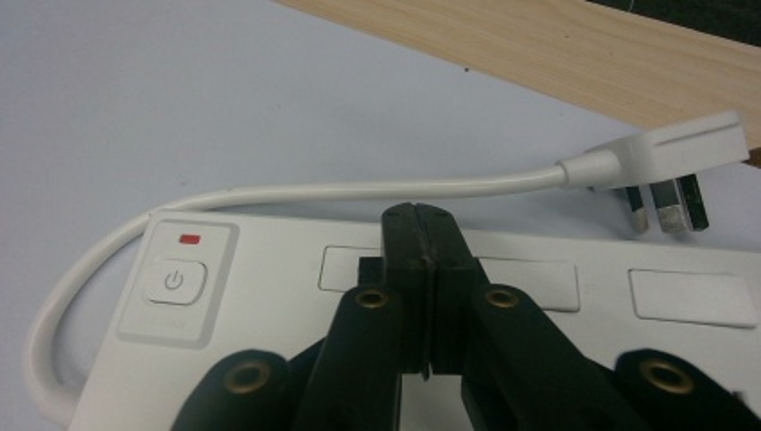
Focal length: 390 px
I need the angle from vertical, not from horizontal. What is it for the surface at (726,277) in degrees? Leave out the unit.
85
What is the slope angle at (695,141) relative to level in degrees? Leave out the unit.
32
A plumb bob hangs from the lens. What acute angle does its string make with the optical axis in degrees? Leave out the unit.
26
